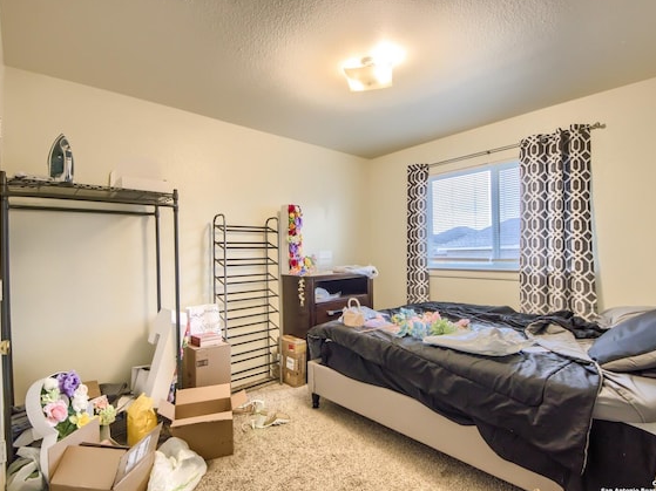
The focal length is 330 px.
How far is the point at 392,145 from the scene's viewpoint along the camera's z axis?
3976 mm

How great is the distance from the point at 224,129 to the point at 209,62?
100cm

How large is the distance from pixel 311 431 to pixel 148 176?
227cm

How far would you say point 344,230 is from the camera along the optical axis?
422 cm

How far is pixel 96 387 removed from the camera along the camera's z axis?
2211 mm

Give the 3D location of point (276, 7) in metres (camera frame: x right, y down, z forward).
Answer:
(-0.26, -1.20, 1.68)

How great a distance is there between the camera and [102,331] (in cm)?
242

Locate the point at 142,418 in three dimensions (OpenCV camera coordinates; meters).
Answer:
(-1.10, 1.03, 1.99)

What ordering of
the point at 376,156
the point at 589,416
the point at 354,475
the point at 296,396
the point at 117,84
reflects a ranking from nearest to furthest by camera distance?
the point at 589,416
the point at 354,475
the point at 117,84
the point at 296,396
the point at 376,156

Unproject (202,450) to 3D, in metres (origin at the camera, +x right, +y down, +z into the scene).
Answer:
(-0.74, 1.21, 1.96)

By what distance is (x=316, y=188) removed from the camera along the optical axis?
3907 mm

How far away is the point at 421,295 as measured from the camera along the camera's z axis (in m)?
3.78

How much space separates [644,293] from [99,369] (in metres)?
4.06

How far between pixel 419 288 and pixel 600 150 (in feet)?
6.68

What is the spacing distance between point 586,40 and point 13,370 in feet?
13.3

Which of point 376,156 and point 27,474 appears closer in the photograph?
point 27,474

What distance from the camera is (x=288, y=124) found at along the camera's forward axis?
3.24 meters

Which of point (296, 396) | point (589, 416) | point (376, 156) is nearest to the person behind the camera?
point (589, 416)

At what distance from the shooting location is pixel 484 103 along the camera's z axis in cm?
282

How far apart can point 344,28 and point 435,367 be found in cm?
193

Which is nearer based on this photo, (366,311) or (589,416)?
(589,416)

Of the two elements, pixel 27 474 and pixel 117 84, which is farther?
pixel 117 84

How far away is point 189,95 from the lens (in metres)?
2.59
